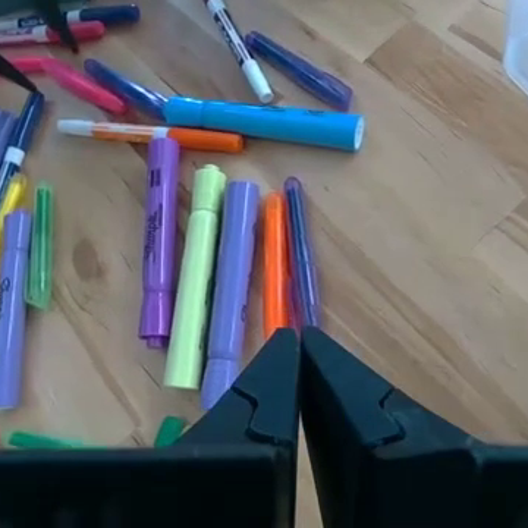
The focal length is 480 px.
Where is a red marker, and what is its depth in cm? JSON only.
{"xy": [87, 30], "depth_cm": 34.0}
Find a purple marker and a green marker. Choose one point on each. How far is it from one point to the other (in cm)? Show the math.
Purple marker: pixel (165, 147), depth ≈ 27.6 cm
Green marker: pixel (194, 292), depth ≈ 24.1 cm
Difference across the image ≈ 8.5 cm
Depth difference = 27.6 - 24.1 = 3.5 cm
Distance = sqrt(difference across the image^2 + depth difference^2) = sqrt(8.5^2 + 3.5^2) = 9.2 cm
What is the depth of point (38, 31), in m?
0.353
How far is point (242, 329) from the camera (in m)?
0.233
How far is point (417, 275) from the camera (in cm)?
22.7
